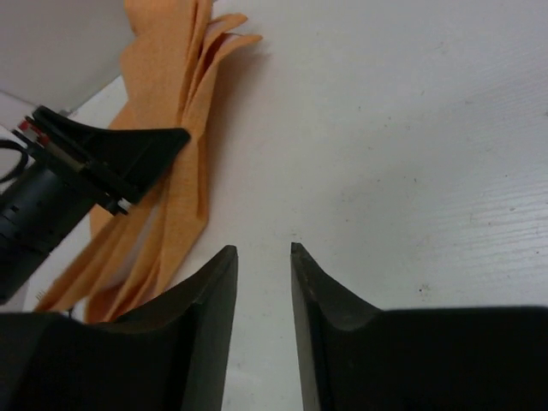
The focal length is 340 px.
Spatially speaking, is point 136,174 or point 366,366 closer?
point 366,366

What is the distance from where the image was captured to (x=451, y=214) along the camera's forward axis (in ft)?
0.74

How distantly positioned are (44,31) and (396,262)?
2.189 ft

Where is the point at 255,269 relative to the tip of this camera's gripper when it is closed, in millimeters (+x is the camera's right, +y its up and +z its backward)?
(-14, -38, -168)

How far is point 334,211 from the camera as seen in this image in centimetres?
28.2

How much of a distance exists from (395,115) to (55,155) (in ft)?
0.87

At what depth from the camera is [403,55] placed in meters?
0.28

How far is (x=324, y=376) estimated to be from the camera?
5.8 cm

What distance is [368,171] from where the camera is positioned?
272mm

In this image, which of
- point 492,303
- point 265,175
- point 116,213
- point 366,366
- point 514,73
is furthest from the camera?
point 265,175

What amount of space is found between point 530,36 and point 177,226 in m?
0.34

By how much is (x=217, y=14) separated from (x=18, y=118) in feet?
1.91

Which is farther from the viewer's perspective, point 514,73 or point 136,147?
point 136,147

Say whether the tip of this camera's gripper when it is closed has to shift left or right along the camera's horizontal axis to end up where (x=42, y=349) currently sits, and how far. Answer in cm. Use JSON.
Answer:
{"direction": "left", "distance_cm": 1.7}

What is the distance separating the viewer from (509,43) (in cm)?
23.2

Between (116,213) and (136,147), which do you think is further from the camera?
(136,147)

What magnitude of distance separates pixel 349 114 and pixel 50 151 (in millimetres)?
241

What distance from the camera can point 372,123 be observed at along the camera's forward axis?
11.06 inches

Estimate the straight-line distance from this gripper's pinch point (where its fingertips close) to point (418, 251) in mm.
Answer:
135

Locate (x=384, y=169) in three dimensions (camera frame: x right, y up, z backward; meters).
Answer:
(0.085, 0.030, -0.265)

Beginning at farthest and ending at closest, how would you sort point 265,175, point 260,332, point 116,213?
point 265,175 → point 260,332 → point 116,213

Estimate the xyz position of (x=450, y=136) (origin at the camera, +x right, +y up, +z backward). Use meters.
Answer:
(0.125, 0.051, -0.240)

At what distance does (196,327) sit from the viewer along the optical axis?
0.07 meters

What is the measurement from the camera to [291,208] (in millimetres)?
309

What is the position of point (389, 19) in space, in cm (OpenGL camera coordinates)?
(10.1, 16.7, -29.7)

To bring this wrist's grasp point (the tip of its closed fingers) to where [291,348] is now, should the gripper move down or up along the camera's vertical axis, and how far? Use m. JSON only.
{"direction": "down", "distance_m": 0.095}

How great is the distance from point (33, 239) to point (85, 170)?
6.4cm
